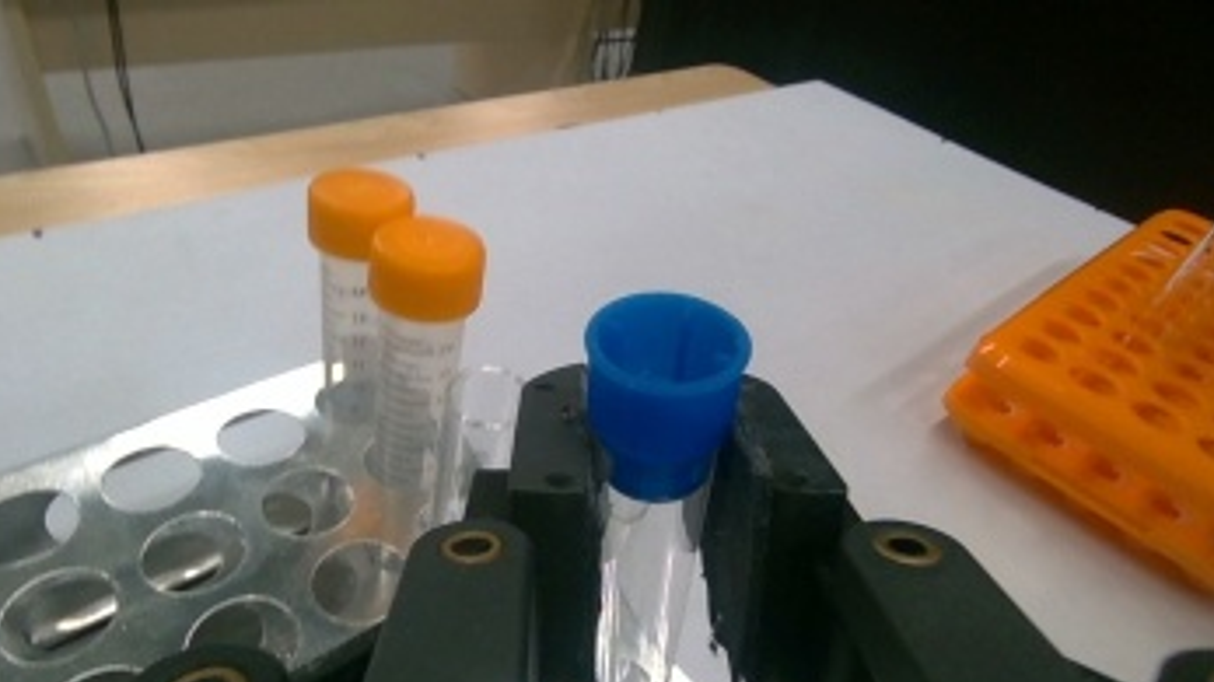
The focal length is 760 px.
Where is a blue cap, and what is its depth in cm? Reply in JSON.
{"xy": [662, 438], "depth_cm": 8.9}
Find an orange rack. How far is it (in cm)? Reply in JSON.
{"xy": [1131, 396], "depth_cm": 27.6}
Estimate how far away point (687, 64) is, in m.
1.49
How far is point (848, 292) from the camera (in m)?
0.40
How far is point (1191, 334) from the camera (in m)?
0.32
